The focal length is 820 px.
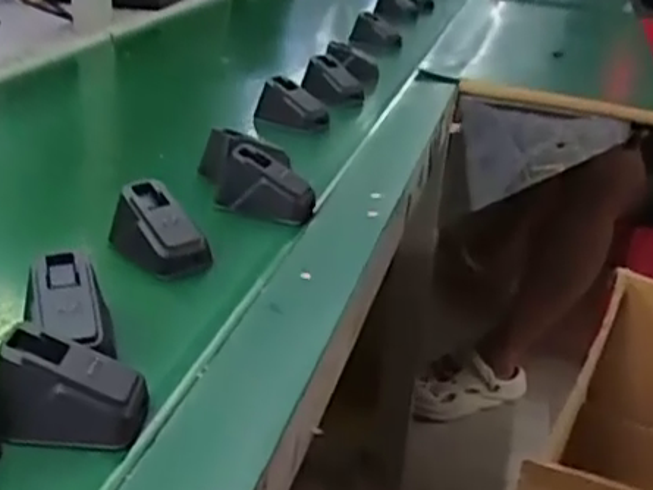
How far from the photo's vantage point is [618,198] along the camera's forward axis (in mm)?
1355

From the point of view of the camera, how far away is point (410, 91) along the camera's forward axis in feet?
3.041

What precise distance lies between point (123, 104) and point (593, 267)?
0.845m

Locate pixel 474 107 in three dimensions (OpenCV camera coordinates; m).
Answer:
(0.170, -0.157, 0.940)

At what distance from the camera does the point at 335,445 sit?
1.340 meters

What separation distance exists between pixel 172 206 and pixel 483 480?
1164 mm

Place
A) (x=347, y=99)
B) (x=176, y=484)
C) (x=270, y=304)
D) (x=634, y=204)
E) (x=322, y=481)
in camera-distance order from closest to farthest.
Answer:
(x=176, y=484), (x=270, y=304), (x=347, y=99), (x=322, y=481), (x=634, y=204)

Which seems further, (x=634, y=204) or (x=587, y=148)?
(x=634, y=204)

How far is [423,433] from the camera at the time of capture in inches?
59.34

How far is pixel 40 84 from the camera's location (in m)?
1.146

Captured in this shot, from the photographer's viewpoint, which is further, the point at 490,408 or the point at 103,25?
the point at 490,408

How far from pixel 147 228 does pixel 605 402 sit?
61.6 cm

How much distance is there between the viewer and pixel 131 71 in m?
1.115

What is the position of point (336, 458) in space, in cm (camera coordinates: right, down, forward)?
(1.6, 34.0, 130.5)

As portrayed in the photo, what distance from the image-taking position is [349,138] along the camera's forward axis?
87.7cm

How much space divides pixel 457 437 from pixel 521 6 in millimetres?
842

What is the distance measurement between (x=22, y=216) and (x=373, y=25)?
1.994ft

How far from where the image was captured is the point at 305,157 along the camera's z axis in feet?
2.870

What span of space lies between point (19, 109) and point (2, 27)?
12.0 centimetres

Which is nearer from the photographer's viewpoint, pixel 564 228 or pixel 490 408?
pixel 564 228

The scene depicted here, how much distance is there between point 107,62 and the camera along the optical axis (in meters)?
1.108

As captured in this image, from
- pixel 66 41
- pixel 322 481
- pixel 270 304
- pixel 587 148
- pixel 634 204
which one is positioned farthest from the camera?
pixel 634 204

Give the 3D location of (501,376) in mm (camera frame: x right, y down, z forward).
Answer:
(330, 249, 1553)
